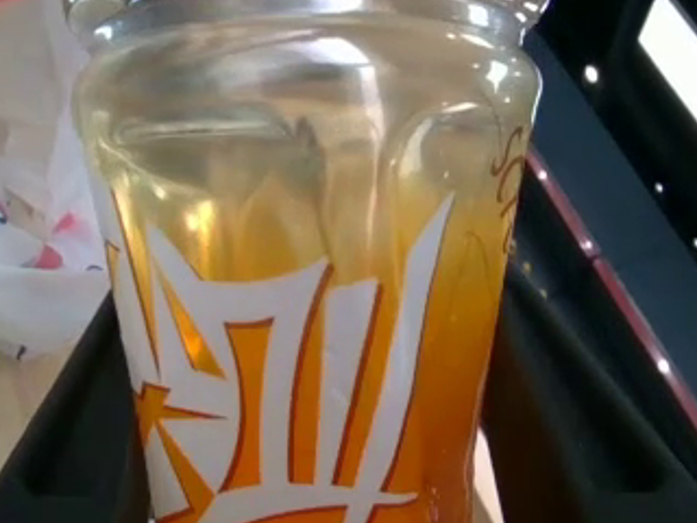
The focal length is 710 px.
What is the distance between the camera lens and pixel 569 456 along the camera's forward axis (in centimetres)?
8.5

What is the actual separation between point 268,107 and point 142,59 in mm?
16

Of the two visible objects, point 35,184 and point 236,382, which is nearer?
point 236,382

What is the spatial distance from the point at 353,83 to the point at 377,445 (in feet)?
0.129

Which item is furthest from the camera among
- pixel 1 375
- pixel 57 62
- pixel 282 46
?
pixel 57 62

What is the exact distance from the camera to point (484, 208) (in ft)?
0.275

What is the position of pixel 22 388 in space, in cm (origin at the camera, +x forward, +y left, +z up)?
(29.3, 14.2, -5.5)

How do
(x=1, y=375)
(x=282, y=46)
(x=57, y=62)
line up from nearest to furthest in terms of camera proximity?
1. (x=282, y=46)
2. (x=1, y=375)
3. (x=57, y=62)

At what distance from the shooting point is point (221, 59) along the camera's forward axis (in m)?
0.074

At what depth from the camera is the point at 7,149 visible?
374 millimetres

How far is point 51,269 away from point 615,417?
22.2 centimetres

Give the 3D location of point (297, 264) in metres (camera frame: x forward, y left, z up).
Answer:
(0.075, 0.006, -0.001)

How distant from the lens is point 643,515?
0.078 m

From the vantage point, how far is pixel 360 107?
0.075 metres

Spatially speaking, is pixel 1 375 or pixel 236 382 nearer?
pixel 236 382

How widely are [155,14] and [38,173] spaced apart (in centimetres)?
33.1

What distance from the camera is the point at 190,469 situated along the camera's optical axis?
7.9 cm

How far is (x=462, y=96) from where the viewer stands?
0.262 feet

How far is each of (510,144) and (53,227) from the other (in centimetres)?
31.8

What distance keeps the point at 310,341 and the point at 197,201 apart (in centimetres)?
1.9

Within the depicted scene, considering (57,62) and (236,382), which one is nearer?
(236,382)

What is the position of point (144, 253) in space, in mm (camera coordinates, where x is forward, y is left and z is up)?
(77, 23, 1)

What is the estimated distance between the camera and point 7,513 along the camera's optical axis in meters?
0.071
